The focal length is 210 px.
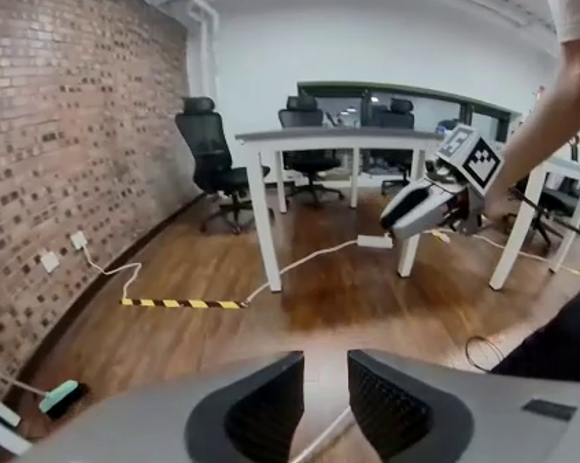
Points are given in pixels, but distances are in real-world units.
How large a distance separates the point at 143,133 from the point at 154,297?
147.3 centimetres

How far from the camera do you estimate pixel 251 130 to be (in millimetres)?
2454

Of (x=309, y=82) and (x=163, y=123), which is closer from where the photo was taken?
(x=163, y=123)

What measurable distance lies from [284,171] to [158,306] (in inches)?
86.47

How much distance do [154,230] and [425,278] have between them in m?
2.182

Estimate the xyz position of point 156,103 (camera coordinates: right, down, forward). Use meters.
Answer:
(-1.322, -1.266, 1.738)

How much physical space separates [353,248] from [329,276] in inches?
12.98

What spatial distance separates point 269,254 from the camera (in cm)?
91.8

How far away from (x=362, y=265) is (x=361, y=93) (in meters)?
2.293

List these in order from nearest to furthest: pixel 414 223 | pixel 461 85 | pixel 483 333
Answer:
pixel 414 223 → pixel 483 333 → pixel 461 85

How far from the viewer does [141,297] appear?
1.049 metres

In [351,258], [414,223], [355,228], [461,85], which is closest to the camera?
[414,223]

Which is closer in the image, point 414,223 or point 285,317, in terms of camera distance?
point 414,223

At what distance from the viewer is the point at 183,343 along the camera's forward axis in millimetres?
766

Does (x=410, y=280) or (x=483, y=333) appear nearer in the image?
(x=483, y=333)

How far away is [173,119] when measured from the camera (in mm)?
2028

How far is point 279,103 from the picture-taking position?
2282mm

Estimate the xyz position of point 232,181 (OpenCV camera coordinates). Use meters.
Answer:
(-0.460, -0.400, 1.632)

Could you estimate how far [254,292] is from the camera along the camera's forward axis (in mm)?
1025

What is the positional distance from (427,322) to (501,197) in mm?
707

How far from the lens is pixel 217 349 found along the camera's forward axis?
73.1 centimetres

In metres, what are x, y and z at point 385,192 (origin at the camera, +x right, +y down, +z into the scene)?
(1.137, -0.487, 2.303)

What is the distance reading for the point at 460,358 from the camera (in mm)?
532
